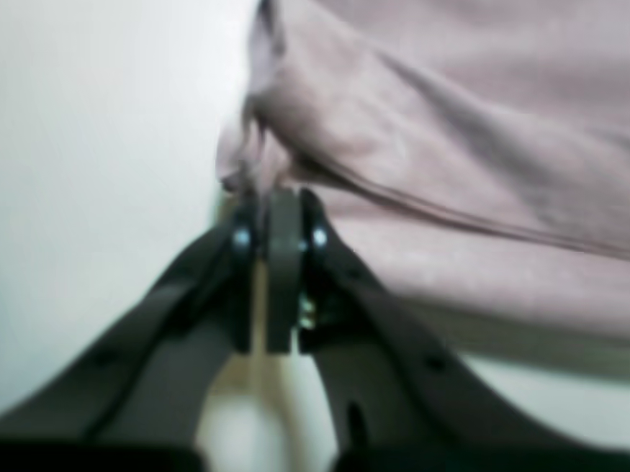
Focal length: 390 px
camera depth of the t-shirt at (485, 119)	156 mm.
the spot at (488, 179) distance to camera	158 mm.
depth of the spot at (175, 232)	153 mm.
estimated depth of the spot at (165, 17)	154 mm.
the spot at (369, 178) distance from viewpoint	142 mm.
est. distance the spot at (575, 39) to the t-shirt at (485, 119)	60 mm.
